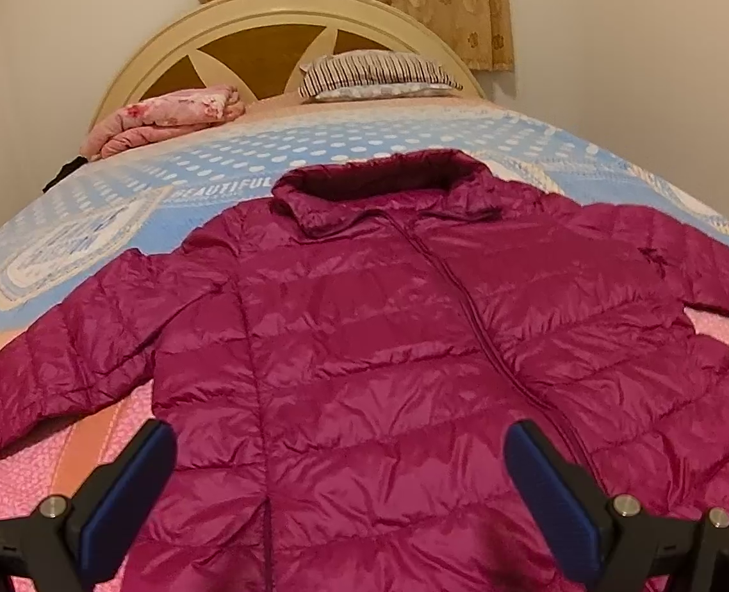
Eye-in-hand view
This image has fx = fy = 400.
[request] From the camera, how far is the magenta quilted puffer jacket at (379,353)? A rough figure will do.
[reply] It's about 22 centimetres away.
[request] Depth reading at the folded pink blanket at (168,118)? A rough figure will do.
[reply] The depth is 103 centimetres.
[request] The striped pillow at (379,73) is it farther from camera than point (607,582)? Write 1 for yes and 0 for no.
[reply] 1
[request] How far is point (599,141) from me, looking through this camera? A rough figure will do.
[reply] Its depth is about 155 centimetres.
[request] Answer this for the image: point (28,510) closer to the camera than the round headboard at (259,45)? Write 1 for yes and 0 for no.
[reply] 1
[request] Please tell me the depth of point (129,374) as seen from the camera. A rough figure will do.
[reply] Looks like 23 centimetres.
[request] Q: distance between the round headboard at (259,45) and point (129,374)? A rough figure will do.
[reply] My estimate is 158 centimetres.
